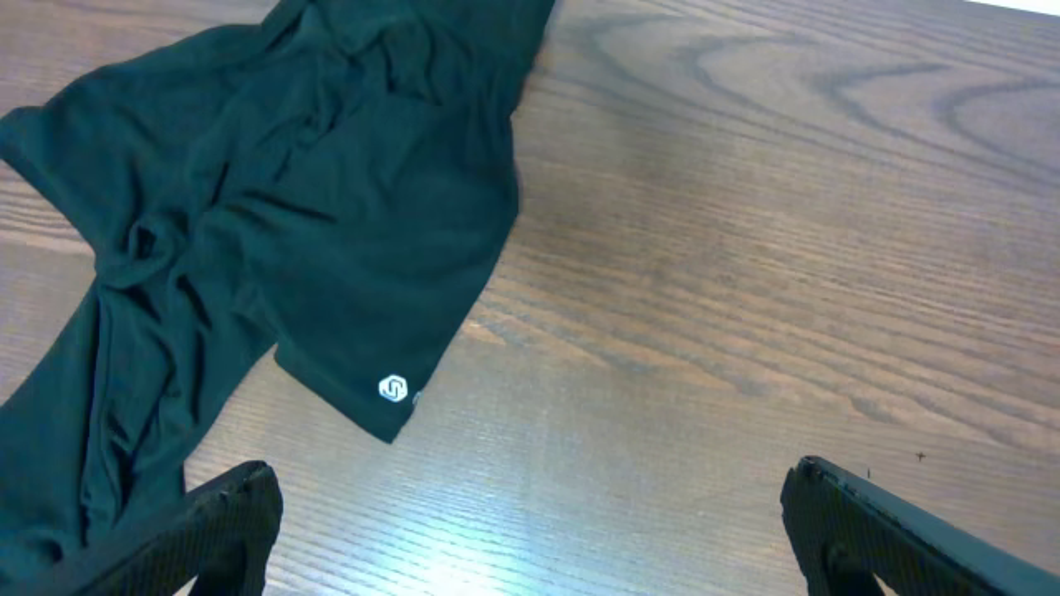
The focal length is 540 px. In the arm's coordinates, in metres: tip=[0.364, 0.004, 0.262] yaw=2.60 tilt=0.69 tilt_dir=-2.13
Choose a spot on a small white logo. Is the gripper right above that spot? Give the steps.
Small white logo: pixel (391, 386)
Spot straight below the gripper: (522, 445)
Error right in the image ≈ -0.088 m
Error up in the image ≈ 0.037 m
Image right, in the arm's axes = (cos(yaw), sin(yaw)) = (cos(2.60), sin(2.60)) = (-0.857, 0.516)
Image up, in the arm's axes = (-sin(yaw), cos(yaw)) = (-0.516, -0.857)
Move = error right * image right + error up * image up = -0.088 * (-0.857, 0.516) + 0.037 * (-0.516, -0.857) = (0.056, -0.077) m
Target = tip + move = (0.364, 0.004) + (0.056, -0.077) = (0.420, -0.073) m
Distance to move = sqrt(0.056^2 + (-0.077)^2) = 0.095 m
Lined up (within 0.02 m)? 0.095 >= 0.02, so no
